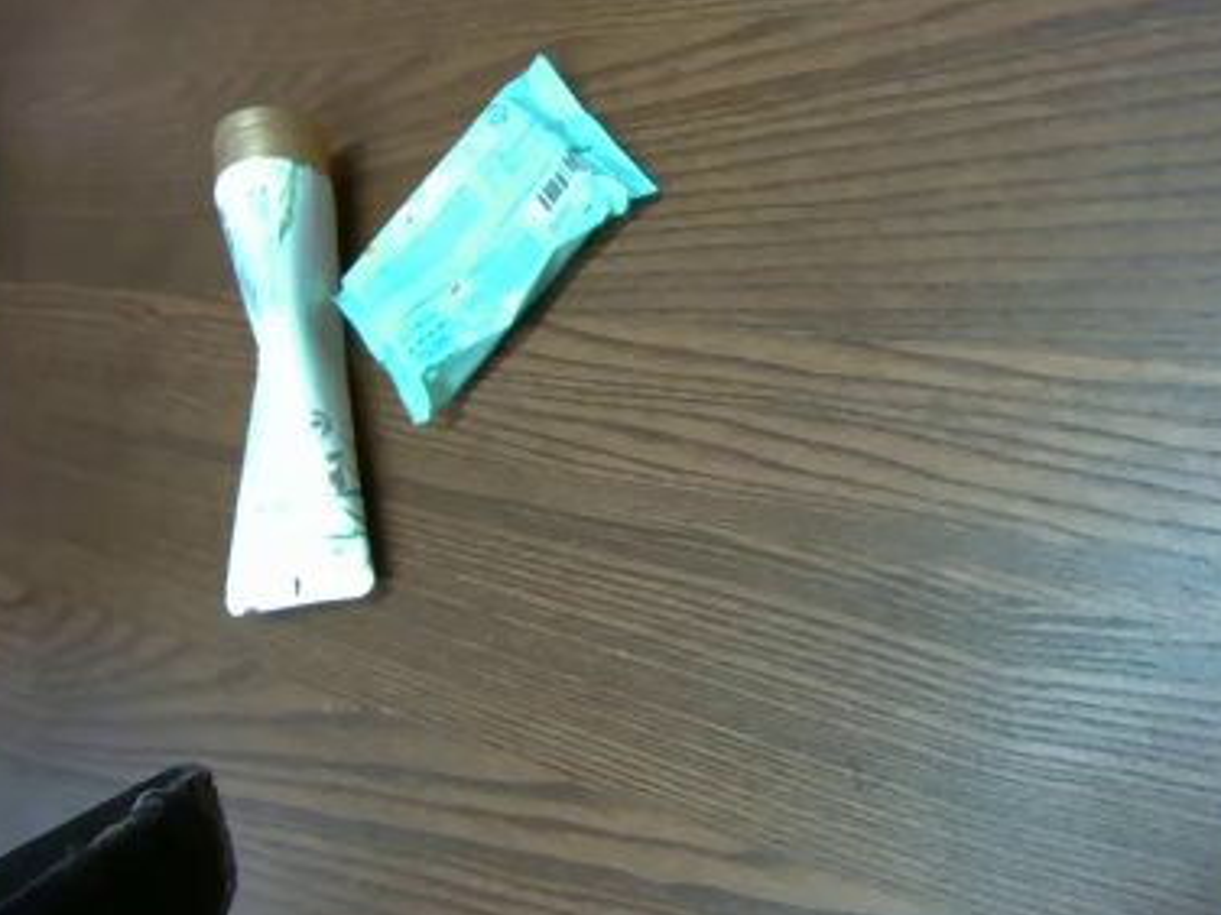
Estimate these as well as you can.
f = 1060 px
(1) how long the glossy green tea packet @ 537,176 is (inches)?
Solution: Measured end to end, the glossy green tea packet @ 537,176 is approximately 4.9in.
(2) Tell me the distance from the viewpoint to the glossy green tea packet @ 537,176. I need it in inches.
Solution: Seen from the camera, the glossy green tea packet @ 537,176 lies at a depth of 15.8in.
